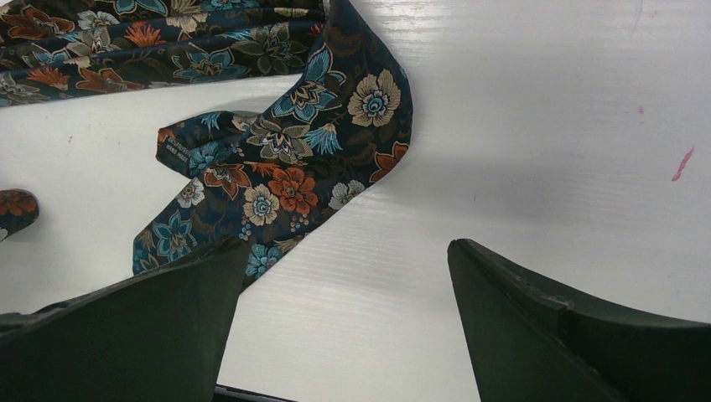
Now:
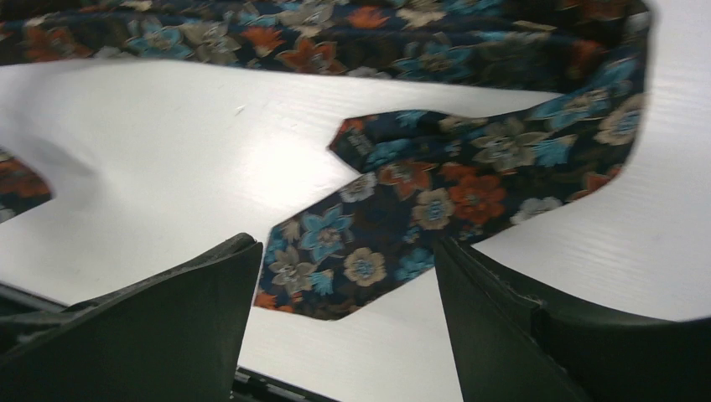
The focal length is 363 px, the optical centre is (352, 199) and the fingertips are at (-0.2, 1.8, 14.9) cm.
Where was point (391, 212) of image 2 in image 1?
[226, 212]
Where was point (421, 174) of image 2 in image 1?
[238, 173]
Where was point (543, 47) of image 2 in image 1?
[290, 37]
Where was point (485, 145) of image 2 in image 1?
[262, 142]
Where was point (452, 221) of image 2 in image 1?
[279, 214]
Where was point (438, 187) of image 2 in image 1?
[257, 183]
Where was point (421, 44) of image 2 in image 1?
[182, 56]
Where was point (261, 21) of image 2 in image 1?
[57, 57]
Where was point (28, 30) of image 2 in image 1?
out of view
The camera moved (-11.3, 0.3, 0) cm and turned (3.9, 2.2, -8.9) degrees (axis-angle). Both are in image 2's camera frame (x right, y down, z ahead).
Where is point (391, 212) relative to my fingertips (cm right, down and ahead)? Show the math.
In image 1: (226, 212)
Lens distortion: small
Without the rotation = (226, 212) rotated by (-3.9, -2.2, 8.9) degrees = (207, 216)
Parallax in x = 207 - 391 = -184 px
Pixels from centre = 207 - 352 = -145 px
Depth = (focal length * move right - pixels from centre * move ahead) / parallax = (363 * (-11.3) - (-145) * 0) / (-184) = (-4101.9 - 0) / (-184) = -4101.9 / (-184) = 22.3 cm
Right of the camera = (x - centre x) * depth / focal length = (391 - 352) * 22.3 / 363 = 2.4 cm
Down from the camera = (y - centre y) * depth / focal length = (212 - 199) * 22.3 / 363 = 0.8 cm
Offset = (right, down, depth) - fingertips = (2.4, 0.8, 22.3) - (-0.2, 1.8, 14.9) = (2.6, -1.0, 7.4) cm
Would closing now pinch that exact spot? no
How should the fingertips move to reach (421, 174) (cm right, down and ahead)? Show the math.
In image 1: (238, 173)
Lens distortion: small
Without the rotation = (238, 173) rotated by (-3.9, -2.2, 8.9) degrees = (227, 179)
Parallax in x = 227 - 421 = -194 px
Pixels from centre = 227 - 352 = -125 px
Depth = (focal length * move right - pixels from centre * move ahead) / parallax = (363 * (-11.3) - (-125) * 0) / (-194) = (-4101.9 - 0) / (-194) = -4101.9 / (-194) = 21.1 cm
Right of the camera = (x - centre x) * depth / focal length = (421 - 352) * 21.1 / 363 = 4.0 cm
Down from the camera = (y - centre y) * depth / focal length = (174 - 199) * 21.1 / 363 = -1.5 cm
Offset = (right, down, depth) - fingertips = (4.0, -1.5, 21.1) - (-0.2, 1.8, 14.9) = (4.2, -3.3, 6.2) cm
Would closing now pinch that exact spot? no
